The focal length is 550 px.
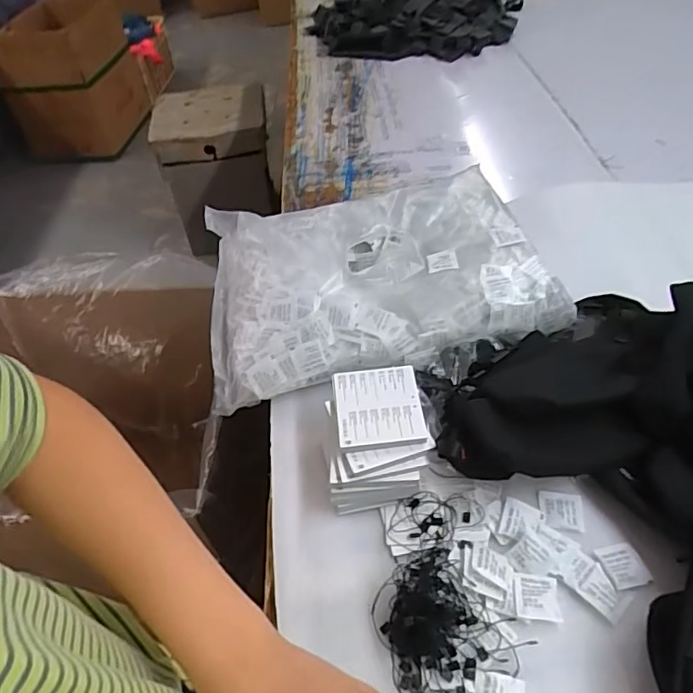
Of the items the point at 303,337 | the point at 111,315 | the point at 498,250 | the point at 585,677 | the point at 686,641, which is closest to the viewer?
the point at 686,641

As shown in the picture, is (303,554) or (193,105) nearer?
(303,554)

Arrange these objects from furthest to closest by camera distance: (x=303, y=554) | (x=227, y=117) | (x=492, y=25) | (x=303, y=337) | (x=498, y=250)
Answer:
(x=227, y=117), (x=492, y=25), (x=498, y=250), (x=303, y=337), (x=303, y=554)

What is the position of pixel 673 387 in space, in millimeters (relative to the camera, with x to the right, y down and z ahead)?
(339, 43, 571)

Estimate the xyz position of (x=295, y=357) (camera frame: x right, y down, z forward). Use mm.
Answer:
(-62, 14, 673)

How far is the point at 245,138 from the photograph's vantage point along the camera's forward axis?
6.305 ft

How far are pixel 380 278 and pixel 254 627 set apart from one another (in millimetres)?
509

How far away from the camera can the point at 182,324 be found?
45.72 inches

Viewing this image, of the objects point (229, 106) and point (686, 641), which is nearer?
point (686, 641)

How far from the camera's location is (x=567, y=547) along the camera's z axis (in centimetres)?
54.1

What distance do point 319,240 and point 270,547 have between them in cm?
42.5

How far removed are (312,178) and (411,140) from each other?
26.8cm

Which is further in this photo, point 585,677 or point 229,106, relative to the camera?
point 229,106

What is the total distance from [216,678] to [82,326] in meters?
1.026

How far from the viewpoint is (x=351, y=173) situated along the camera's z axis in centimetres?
111.7

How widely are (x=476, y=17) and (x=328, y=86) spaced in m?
0.568

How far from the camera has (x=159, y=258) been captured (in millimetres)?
1173

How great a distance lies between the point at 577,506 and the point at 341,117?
3.528 ft

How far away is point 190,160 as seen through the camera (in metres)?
2.025

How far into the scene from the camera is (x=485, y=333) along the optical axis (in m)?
0.692

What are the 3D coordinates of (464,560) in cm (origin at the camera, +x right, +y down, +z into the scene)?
(11.1, 20.3, 52.3)

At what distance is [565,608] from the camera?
50.5 centimetres

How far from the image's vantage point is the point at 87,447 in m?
0.337
